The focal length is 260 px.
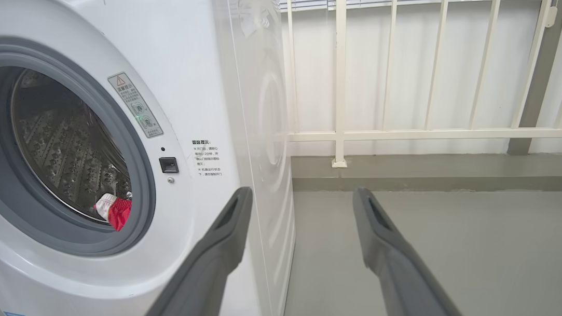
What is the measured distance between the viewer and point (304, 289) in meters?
0.683

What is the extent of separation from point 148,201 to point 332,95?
37.24 inches

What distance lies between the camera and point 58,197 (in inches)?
20.00

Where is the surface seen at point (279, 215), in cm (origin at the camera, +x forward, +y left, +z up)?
(56.7, 0.3, -12.7)

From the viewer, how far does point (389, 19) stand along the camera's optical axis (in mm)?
994

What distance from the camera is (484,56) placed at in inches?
36.53

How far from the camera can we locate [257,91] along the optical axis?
39.3 centimetres

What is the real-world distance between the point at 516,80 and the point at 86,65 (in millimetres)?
1378

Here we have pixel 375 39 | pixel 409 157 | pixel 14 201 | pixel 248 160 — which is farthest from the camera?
pixel 409 157

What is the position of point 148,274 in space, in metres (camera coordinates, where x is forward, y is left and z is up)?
(0.426, 0.219, -0.193)

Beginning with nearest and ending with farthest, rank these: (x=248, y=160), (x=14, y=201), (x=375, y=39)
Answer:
(x=248, y=160)
(x=14, y=201)
(x=375, y=39)

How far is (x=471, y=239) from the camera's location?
2.602ft

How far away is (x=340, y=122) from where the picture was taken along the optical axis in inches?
42.73

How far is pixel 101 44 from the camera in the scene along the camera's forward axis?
284 millimetres

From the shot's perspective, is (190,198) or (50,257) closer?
(190,198)

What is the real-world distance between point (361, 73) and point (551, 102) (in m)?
0.763

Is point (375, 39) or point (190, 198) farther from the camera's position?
point (375, 39)

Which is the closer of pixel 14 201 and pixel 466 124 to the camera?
pixel 14 201

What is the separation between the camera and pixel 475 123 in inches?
42.16

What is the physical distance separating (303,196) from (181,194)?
2.592ft

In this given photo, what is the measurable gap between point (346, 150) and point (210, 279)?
1294mm

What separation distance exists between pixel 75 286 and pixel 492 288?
0.931 m

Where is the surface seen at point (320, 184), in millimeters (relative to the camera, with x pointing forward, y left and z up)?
(1120, -173, -118)
